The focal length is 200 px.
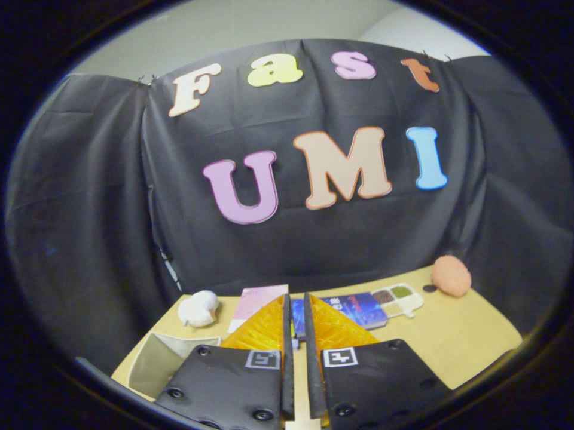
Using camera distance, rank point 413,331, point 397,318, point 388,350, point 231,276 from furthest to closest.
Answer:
point 231,276, point 397,318, point 413,331, point 388,350

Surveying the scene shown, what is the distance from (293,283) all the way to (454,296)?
70.2cm

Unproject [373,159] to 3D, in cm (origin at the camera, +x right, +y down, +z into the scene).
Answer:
(33.6, -25.2, 68.6)

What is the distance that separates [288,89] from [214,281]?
42.28 inches

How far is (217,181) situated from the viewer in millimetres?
785

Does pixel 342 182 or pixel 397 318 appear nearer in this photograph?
pixel 397 318

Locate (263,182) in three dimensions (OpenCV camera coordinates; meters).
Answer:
(-0.093, -0.147, 0.758)

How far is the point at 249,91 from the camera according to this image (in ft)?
2.185

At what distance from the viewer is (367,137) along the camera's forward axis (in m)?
0.667

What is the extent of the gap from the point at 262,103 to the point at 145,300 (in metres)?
1.126

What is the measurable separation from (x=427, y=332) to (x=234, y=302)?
0.716 meters

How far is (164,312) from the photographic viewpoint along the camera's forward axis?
739 mm

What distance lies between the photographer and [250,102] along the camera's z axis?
0.678m

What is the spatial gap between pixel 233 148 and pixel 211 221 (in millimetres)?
372

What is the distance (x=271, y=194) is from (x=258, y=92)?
0.510m

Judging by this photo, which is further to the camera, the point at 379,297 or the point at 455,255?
the point at 455,255

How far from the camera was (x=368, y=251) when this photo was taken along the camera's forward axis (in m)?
0.787

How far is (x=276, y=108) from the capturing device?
2.219 ft

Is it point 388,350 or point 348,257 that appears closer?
point 388,350

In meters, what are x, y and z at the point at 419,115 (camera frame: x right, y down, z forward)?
(0.579, -0.523, 0.617)

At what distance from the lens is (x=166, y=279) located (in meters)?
0.832

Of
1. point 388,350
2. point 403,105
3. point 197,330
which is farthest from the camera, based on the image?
point 403,105

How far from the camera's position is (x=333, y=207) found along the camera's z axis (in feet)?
2.480
